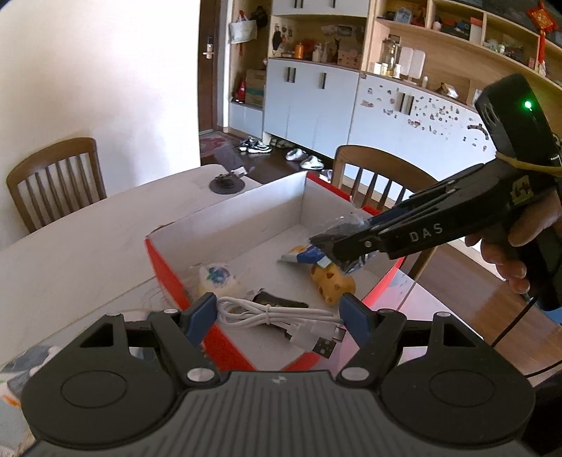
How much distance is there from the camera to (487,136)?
46.72 inches

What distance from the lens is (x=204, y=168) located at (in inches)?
25.29

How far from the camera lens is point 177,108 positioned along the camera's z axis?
3.679 ft

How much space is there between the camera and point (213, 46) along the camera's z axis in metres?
2.408

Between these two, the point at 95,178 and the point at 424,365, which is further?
the point at 95,178

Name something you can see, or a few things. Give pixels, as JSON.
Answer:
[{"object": "bundled white USB cable", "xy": [281, 322]}]

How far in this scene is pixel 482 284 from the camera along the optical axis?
141.7cm

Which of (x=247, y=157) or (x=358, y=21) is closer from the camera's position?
(x=358, y=21)

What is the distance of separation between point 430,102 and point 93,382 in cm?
193.3

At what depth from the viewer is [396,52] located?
1.554 metres

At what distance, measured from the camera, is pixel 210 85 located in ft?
8.915

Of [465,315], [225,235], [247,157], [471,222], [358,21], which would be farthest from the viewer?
[247,157]

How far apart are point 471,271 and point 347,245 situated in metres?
1.920

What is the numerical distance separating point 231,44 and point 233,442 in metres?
3.208

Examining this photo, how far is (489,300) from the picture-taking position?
4.300ft

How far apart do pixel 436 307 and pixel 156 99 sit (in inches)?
50.78

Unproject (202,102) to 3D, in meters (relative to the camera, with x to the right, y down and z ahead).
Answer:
(-0.907, -1.570, 2.765)

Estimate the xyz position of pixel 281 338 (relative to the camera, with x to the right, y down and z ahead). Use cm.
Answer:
(0.5, 12.8, 30.4)
